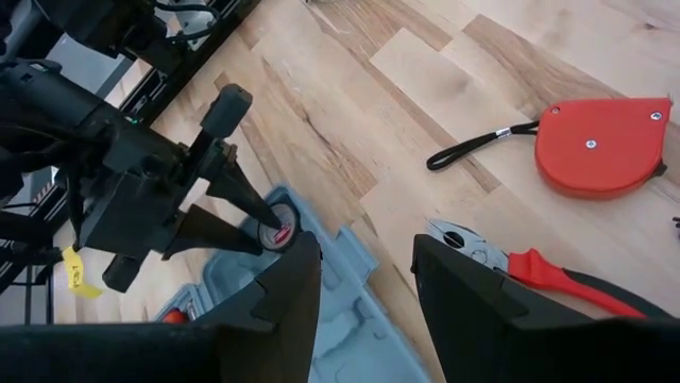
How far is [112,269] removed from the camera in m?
0.258

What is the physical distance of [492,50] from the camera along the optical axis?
266 mm

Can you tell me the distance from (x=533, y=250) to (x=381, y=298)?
105 mm

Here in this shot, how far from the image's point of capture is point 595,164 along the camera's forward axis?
18.9 centimetres

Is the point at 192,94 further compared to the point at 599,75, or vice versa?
the point at 192,94

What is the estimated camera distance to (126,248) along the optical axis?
0.773 feet

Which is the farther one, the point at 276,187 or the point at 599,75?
the point at 276,187

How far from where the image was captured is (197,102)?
46.0cm

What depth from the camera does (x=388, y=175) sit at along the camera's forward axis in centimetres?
27.8

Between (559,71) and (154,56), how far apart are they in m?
0.459

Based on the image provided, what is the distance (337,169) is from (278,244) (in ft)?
0.267

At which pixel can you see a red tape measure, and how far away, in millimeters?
(595, 149), 191 millimeters

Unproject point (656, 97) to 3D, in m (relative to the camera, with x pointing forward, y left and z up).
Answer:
(0.203, -0.188, 0.056)

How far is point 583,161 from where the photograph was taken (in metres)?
0.192

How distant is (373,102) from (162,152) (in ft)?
0.578

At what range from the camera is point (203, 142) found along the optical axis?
249mm

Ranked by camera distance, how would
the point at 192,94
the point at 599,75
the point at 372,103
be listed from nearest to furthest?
the point at 599,75, the point at 372,103, the point at 192,94

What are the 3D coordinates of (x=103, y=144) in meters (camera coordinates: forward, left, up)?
(0.223, 0.152, 0.032)
